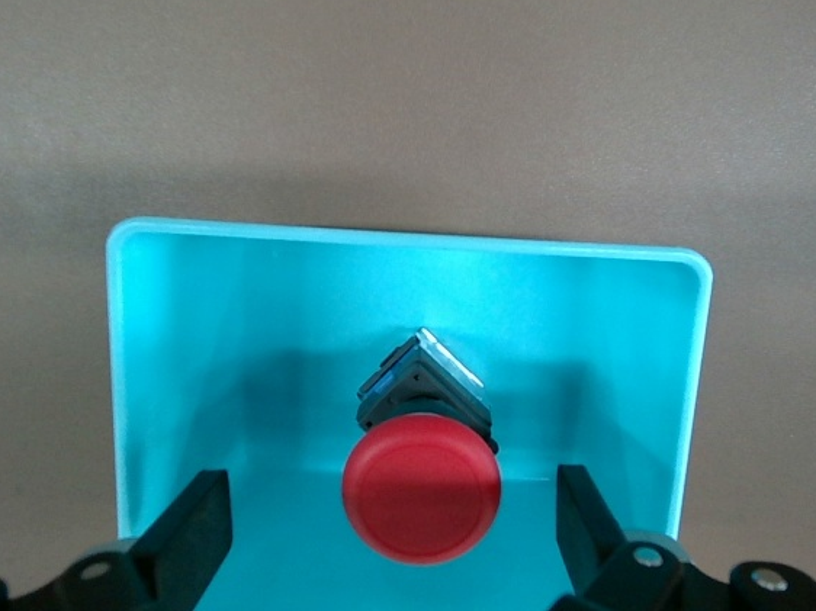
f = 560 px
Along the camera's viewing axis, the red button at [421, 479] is 13.2 centimeters out.
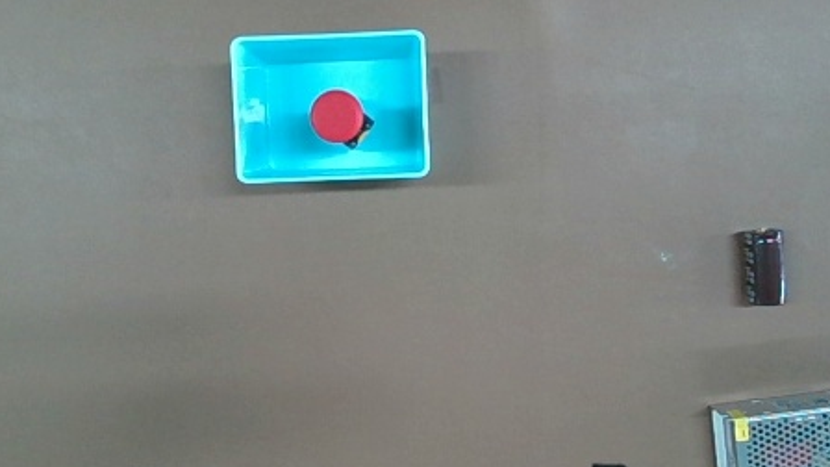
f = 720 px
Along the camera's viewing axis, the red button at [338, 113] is 52.2 centimeters out.
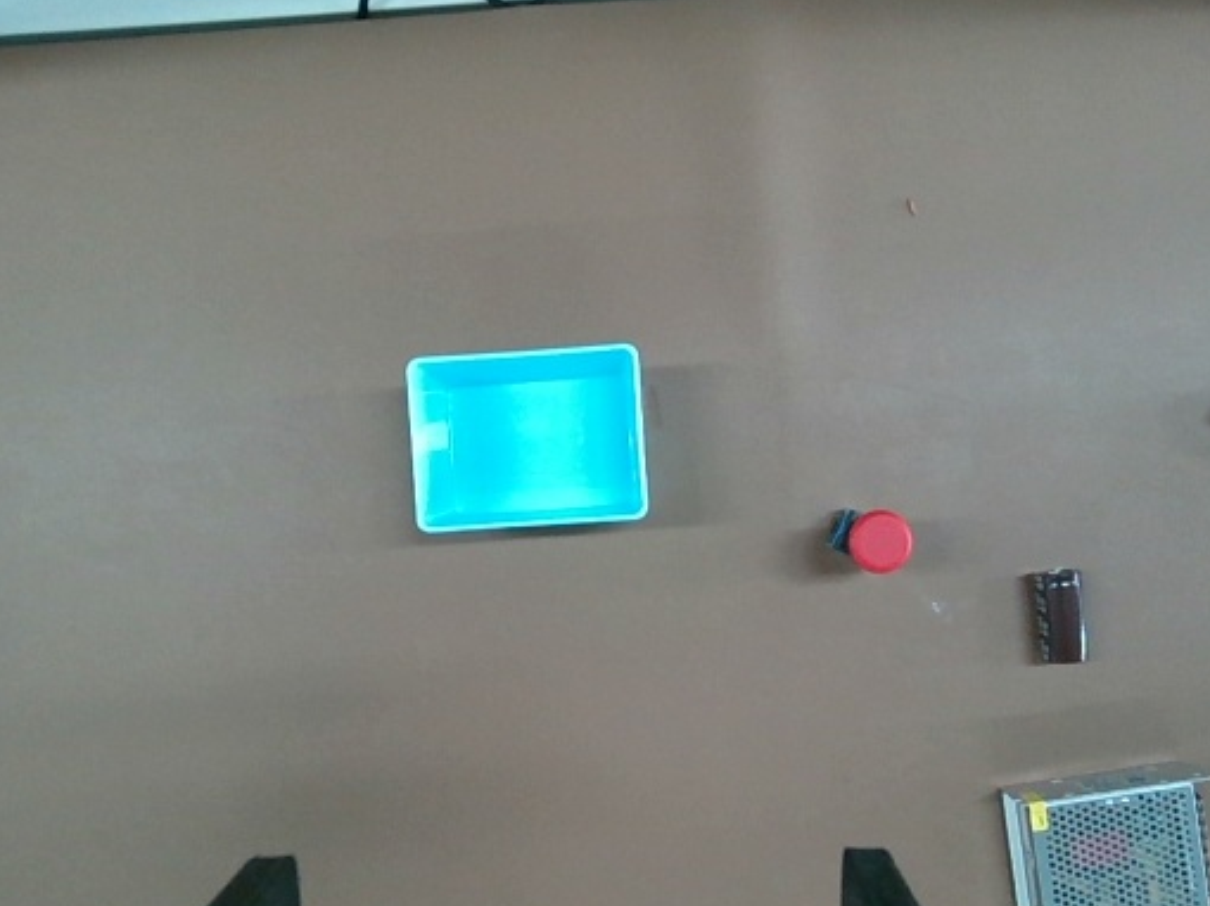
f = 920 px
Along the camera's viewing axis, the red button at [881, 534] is 55.8 centimeters out.
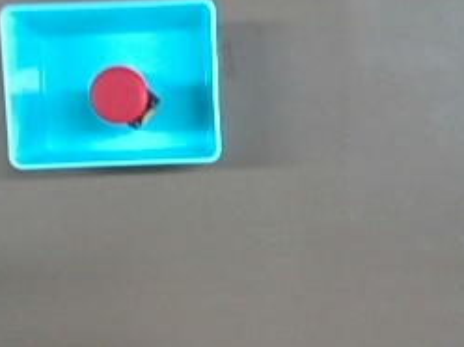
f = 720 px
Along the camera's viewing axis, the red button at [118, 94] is 47.5 centimeters out.
